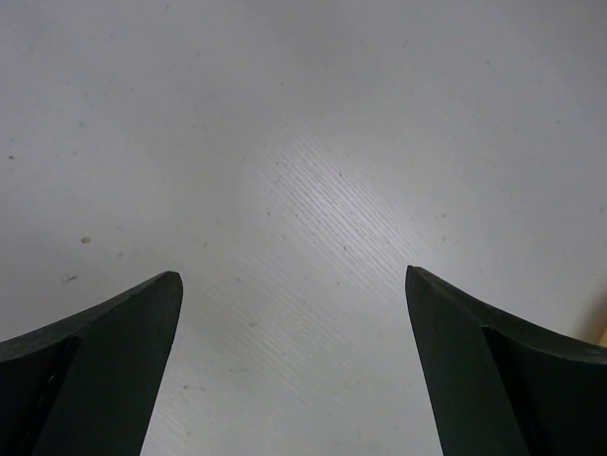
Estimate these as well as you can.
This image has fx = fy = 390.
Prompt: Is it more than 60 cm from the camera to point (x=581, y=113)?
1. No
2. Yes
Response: 1. No

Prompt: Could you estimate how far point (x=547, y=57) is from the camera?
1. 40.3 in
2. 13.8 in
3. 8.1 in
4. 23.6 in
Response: 2. 13.8 in

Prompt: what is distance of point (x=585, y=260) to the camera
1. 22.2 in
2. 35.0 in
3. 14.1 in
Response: 3. 14.1 in

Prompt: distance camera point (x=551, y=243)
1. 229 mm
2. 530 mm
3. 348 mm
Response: 3. 348 mm

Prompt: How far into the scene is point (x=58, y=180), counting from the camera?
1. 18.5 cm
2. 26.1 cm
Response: 2. 26.1 cm

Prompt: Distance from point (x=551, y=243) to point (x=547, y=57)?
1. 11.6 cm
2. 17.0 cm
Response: 2. 17.0 cm

